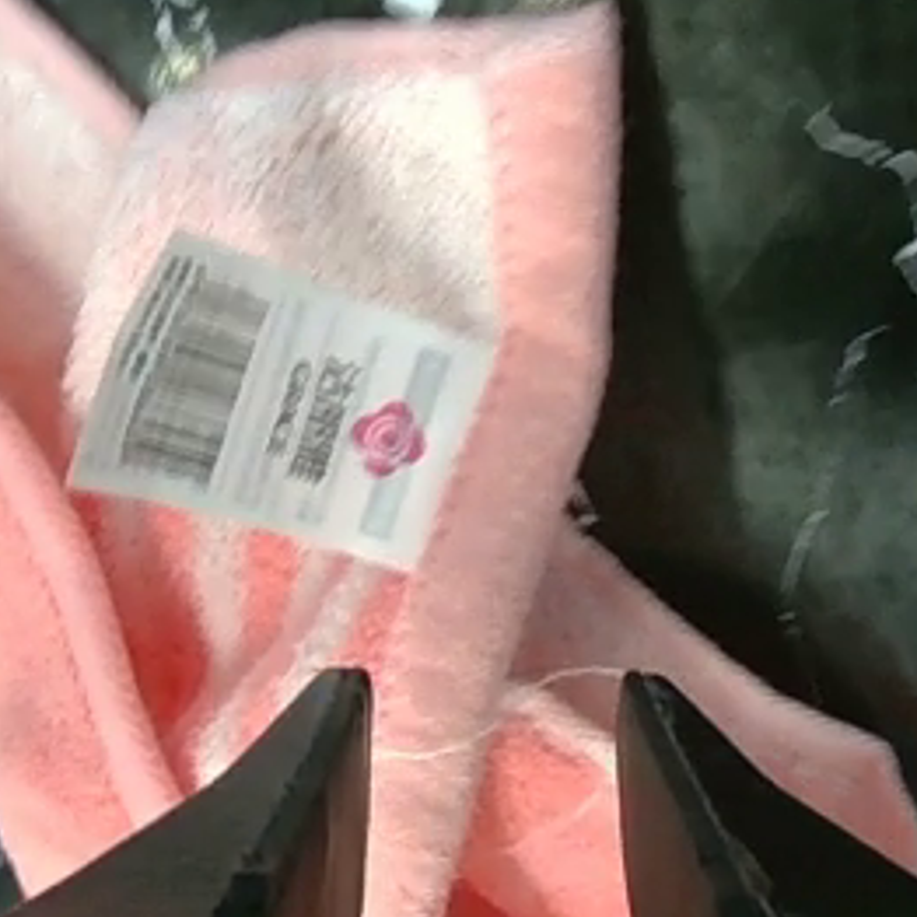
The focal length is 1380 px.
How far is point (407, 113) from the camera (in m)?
0.168
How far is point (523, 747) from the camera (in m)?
0.186
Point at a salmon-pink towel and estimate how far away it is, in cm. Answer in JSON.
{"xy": [418, 166], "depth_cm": 16.8}
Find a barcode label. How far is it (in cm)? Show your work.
Location: (194, 386)
Opposite edges: (161, 475), (228, 283)
Apparent size = sqrt((228 - 161)^2 + (475 - 283)^2) = 203 px
Physical size ≈ 2.5 cm
Distance from the camera = focal length * physical size / apparent size = 1380 * 2.5 / 203 = 17.0 cm
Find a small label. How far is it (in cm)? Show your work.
Location: (302, 411)
Opposite edges: (112, 355), (451, 468)
Apparent size = sqrt((451 - 112)^2 + (468 - 355)^2) = 357 px
Physical size ≈ 4.3 cm
Distance from the camera = focal length * physical size / apparent size = 1380 * 4.3 / 357 = 16.6 cm
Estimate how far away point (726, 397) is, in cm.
17.8
